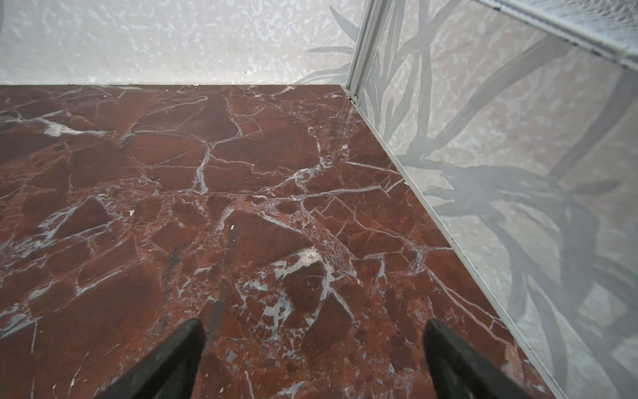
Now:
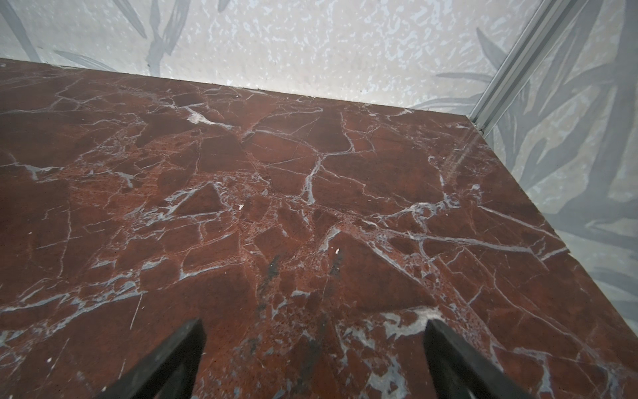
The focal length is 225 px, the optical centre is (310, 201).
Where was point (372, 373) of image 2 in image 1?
[266, 307]
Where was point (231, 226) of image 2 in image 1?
[124, 233]
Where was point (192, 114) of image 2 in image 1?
[50, 125]
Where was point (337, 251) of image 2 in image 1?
[232, 227]
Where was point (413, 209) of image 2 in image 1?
[295, 177]
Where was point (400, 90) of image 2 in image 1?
[281, 68]
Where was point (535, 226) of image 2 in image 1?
[385, 168]
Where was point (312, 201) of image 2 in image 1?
[205, 190]
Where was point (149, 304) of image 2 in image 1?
[48, 326]
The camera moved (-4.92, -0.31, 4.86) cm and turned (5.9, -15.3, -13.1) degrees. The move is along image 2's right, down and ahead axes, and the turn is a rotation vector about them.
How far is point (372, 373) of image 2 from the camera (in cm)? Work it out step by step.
Match in image 1: (266, 307)
Lens distortion: small, but non-square pixels can throw off triangulation
Depth ≈ 14.9 cm
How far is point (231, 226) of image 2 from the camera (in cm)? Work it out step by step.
Match in image 1: (124, 233)
Lens distortion: small
Without the rotation = (124, 233) rotated by (-5.9, 15.3, 13.1) degrees = (203, 219)
Disparity in x = 203 - 231 = -28 px
Pixels from centre = 203 - 310 = -107 px
Depth = (focal length * move right - pixels from centre * move ahead) / disparity = (225 * (-4.92) - (-107) * 4.86) / (-28) = (-1107 - (-520.02)) / (-28) = -586.98 / (-28) = 21.0 cm
